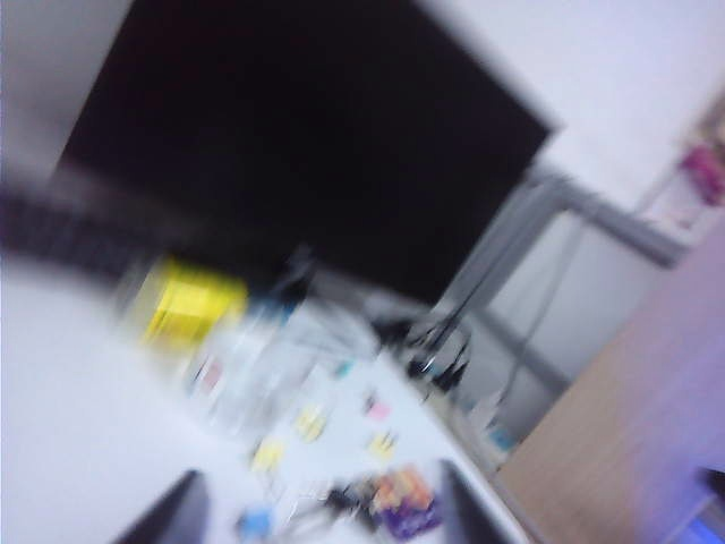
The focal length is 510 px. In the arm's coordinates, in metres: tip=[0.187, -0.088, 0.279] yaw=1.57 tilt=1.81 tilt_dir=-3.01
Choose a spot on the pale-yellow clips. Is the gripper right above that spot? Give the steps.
Pale-yellow clips: pixel (308, 423)
Spot straight below the gripper: below the picture
Error right in the picture: about 0.062 m
Error up in the picture: about 0.390 m
Picture right, in the arm's axes = (cos(yaw), sin(yaw)) = (cos(1.57), sin(1.57)) = (0.001, 1.000)
Picture up, in the arm's axes = (-sin(yaw), cos(yaw)) = (-1.000, 0.001)
Move = error right * picture right + error up * picture up = 0.062 * (0.001, 1.000) + 0.390 * (-1.000, 0.001) = (-0.390, 0.062) m
New position = tip + move = (0.187, -0.088) + (-0.390, 0.062) = (-0.203, -0.026) m
Distance to move = sqrt((-0.390)^2 + 0.062^2) = 0.395 m
Lined up (within 0.02 m)? 0.395 >= 0.02, so no
